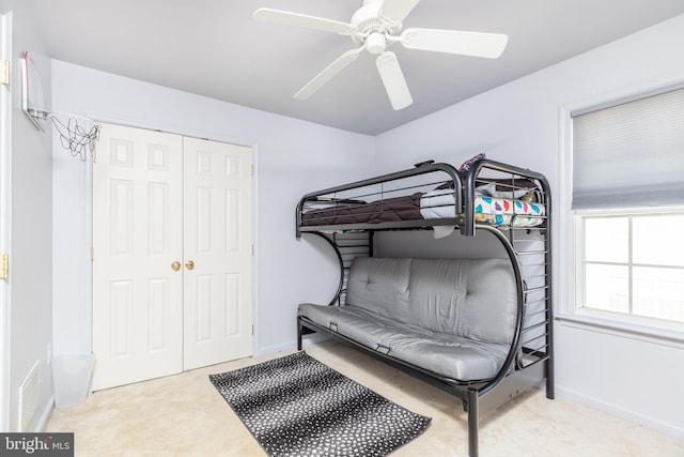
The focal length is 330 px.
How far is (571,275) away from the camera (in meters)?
2.27

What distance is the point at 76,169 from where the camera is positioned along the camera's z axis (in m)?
2.34

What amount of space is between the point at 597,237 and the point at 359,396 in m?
1.98

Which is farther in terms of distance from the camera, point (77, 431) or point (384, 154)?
point (384, 154)

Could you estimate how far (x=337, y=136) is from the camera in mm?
3705

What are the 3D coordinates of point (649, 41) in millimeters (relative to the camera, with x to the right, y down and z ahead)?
(1817, -1106, 1924)

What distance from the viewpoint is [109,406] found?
221cm

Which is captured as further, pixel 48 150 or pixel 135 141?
pixel 135 141

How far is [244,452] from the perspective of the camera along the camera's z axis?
1731 mm

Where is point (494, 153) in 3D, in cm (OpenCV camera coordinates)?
(127, -62, 271)

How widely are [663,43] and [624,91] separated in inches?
11.0

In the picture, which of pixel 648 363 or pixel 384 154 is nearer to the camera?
pixel 648 363

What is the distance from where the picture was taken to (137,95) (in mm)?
2566

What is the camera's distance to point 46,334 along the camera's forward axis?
207 centimetres

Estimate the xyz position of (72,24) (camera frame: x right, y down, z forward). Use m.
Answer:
(-1.57, -1.18, 1.89)

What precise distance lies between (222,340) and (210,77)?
2.23 m

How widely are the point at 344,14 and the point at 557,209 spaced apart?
6.29ft

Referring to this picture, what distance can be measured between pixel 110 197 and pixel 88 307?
0.82 metres

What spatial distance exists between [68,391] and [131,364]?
1.32 feet

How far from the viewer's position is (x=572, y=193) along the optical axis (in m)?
2.28

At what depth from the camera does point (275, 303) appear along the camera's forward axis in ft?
10.6

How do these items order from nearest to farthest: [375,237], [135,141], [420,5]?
1. [420,5]
2. [135,141]
3. [375,237]

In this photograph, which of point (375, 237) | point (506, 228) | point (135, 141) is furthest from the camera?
point (375, 237)
